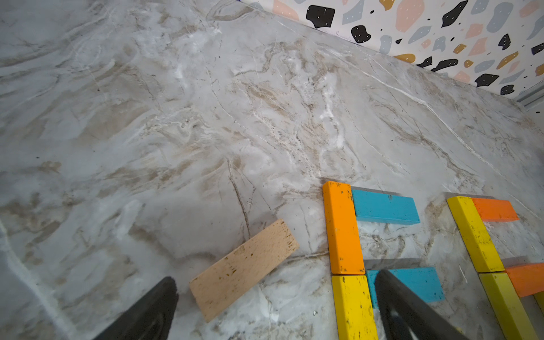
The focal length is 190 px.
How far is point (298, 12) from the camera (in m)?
0.374
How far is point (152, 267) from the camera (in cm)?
14.7
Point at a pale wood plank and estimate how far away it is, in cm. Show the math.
Pixel: (244, 269)
Edge pixels: (231, 252), (255, 284)
Apparent size = √((255 − 231)² + (284 − 252)²) = 40 px
Physical size ≈ 3.0 cm
Distance = focal length × physical size / apparent size = 190 × 3.0 / 40 = 14.2 cm
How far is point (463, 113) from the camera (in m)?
0.399
